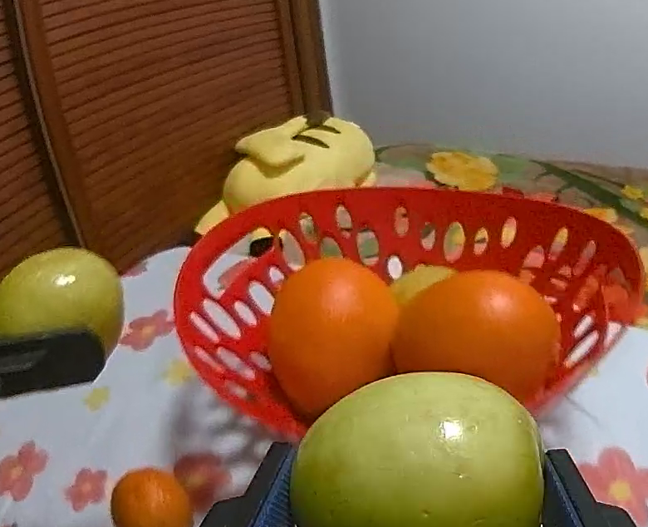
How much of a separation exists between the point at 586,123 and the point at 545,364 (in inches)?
75.86

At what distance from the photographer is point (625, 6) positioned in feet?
4.858

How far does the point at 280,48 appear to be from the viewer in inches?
48.28

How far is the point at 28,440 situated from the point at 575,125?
2054mm

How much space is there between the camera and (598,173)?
118.4 centimetres

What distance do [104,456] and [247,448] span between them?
0.105 m

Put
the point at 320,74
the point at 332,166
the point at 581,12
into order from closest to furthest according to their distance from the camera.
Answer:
the point at 332,166, the point at 581,12, the point at 320,74

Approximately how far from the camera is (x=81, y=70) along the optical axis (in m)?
0.788

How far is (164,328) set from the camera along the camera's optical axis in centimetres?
42.1

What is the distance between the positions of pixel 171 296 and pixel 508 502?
16.56 inches

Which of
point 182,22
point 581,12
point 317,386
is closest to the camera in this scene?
point 317,386

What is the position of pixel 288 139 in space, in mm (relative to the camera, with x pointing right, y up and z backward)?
(-83, 272, -1105)

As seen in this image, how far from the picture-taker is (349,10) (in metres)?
2.100

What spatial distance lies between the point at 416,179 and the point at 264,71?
0.470 metres

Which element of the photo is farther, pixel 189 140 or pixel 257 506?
pixel 189 140

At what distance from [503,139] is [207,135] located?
141.0cm

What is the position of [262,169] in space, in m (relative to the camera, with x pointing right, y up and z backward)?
(-0.130, 0.194, -1.051)

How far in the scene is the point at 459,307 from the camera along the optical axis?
0.231 meters

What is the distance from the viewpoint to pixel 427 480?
0.085m

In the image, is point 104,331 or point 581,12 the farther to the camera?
point 581,12

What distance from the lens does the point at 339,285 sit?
27.7 cm

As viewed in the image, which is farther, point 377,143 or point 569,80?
point 377,143

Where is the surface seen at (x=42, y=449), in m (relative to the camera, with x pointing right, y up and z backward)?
(-0.214, -0.126, -0.319)
